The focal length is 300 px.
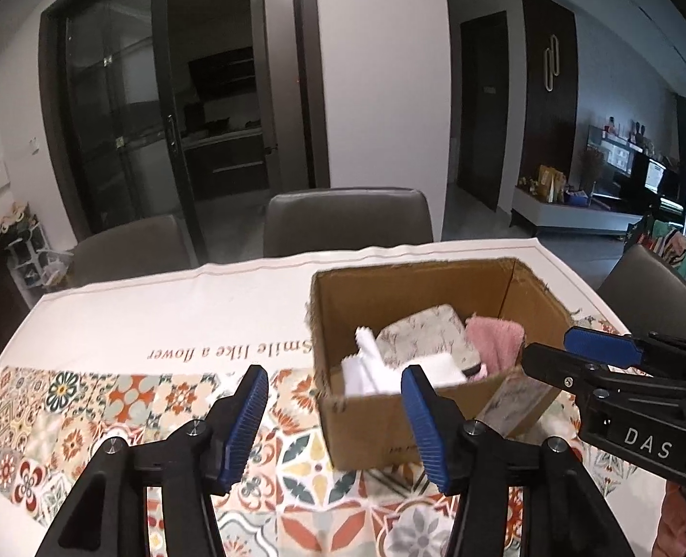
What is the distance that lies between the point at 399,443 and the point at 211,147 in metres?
3.390

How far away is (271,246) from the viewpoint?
63.3 cm

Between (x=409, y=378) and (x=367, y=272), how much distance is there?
18.5cm

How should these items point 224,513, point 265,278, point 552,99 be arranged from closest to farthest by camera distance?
point 224,513 < point 265,278 < point 552,99

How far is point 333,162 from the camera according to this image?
129.0 centimetres

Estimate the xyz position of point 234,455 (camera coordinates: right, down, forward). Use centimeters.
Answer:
(-3.2, 5.3, 7.4)

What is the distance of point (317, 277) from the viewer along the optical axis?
0.285 m

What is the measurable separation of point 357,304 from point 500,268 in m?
0.167

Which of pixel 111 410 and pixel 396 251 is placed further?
pixel 396 251

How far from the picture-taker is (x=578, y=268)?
69.52 inches

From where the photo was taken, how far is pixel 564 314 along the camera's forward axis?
220 mm

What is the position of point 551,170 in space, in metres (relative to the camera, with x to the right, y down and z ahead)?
(1.674, -0.892, 1.848)

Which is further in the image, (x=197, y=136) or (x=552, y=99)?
(x=197, y=136)

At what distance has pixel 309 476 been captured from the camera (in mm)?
253

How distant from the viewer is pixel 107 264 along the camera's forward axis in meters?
0.582

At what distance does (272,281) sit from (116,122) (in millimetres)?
1452

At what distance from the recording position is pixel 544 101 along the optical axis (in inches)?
68.11

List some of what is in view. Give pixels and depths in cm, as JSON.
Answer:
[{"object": "patterned tablecloth", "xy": [96, 430], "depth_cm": 26.6}]
